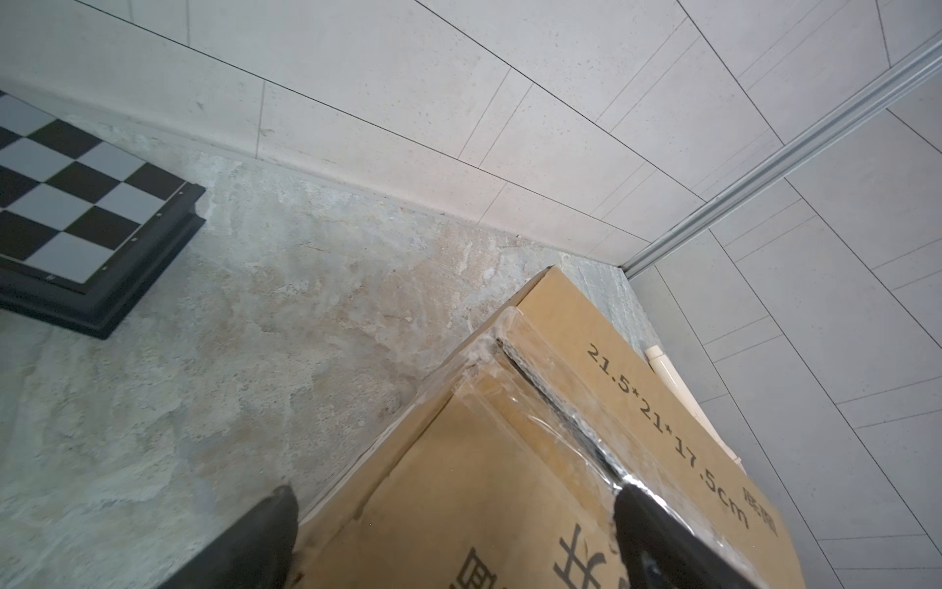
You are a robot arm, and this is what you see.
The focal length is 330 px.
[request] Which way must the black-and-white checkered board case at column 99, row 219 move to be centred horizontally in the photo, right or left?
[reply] right
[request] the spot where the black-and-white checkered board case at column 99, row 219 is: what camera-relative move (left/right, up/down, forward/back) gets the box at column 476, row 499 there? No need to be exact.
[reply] 0.25m to the left, 0.12m up, 0.12m forward
